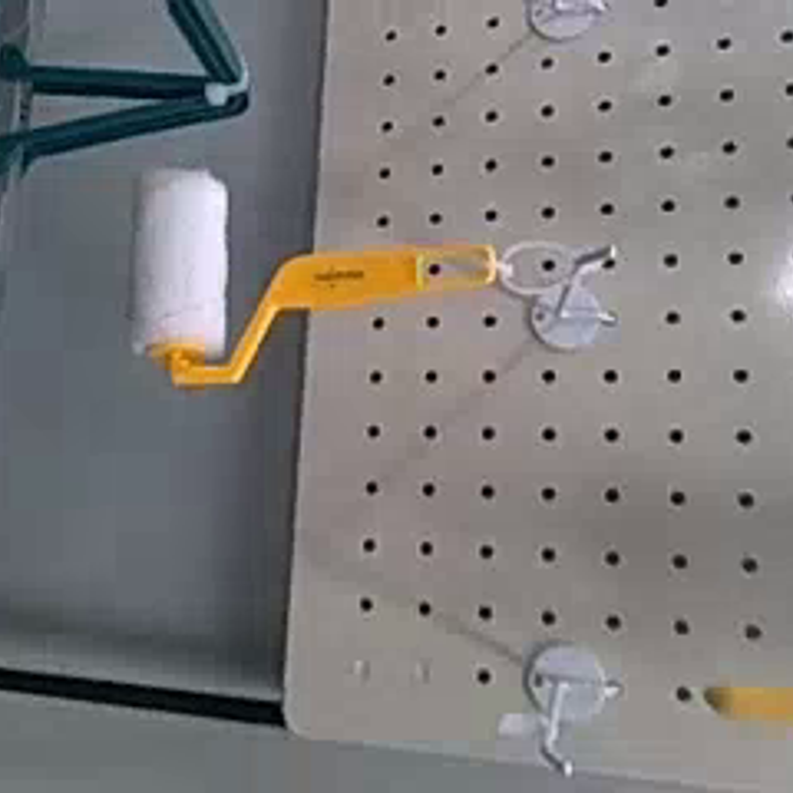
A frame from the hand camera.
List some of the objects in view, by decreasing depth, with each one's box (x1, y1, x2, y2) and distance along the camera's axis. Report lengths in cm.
- white hook: [499, 241, 618, 350], 35.3 cm
- white hook: [499, 641, 621, 776], 32.3 cm
- yellow handled tool: [149, 245, 499, 387], 30.2 cm
- yellow paint roller: [132, 169, 499, 387], 29.8 cm

